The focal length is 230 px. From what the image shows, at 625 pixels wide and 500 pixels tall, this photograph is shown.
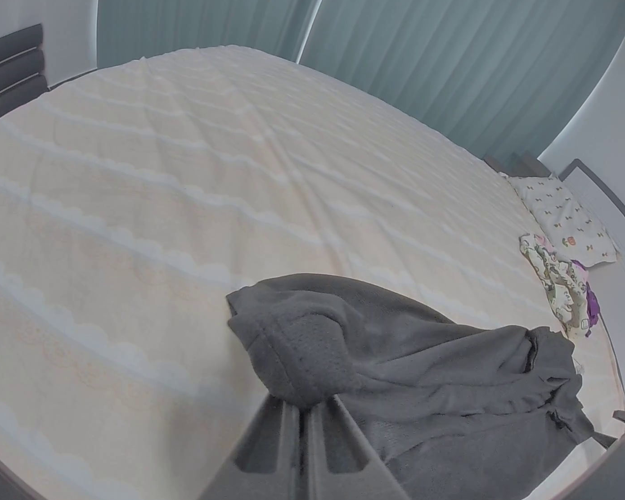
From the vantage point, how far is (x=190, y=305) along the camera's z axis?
0.144 metres

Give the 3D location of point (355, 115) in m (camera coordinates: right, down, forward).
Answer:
(0.120, -0.370, 0.592)

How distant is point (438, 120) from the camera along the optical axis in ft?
4.269

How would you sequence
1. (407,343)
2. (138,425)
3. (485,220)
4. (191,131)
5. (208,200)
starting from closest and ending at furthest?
1. (138,425)
2. (407,343)
3. (208,200)
4. (191,131)
5. (485,220)

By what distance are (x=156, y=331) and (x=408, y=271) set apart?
24.2cm

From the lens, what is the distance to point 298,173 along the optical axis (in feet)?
0.889

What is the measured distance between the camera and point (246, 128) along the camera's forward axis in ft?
1.048

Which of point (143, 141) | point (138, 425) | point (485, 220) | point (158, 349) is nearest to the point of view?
point (138, 425)

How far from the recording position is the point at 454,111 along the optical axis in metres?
1.237

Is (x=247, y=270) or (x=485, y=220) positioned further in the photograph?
(x=485, y=220)

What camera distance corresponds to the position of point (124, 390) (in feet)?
0.315

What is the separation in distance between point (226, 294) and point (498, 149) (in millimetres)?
2019

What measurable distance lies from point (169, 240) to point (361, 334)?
166 millimetres

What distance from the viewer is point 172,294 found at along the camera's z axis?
0.472ft

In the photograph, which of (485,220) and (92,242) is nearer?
(92,242)

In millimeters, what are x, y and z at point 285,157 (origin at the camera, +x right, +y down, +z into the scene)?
(-33, -118, 285)

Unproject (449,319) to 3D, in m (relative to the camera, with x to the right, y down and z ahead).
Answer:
(0.142, 0.070, 0.216)

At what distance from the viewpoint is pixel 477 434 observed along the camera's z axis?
0.139 m

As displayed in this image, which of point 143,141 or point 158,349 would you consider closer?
point 158,349

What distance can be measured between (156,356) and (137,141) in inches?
10.12

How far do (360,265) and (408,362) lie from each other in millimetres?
100

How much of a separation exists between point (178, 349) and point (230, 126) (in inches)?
12.18

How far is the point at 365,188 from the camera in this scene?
0.330 m
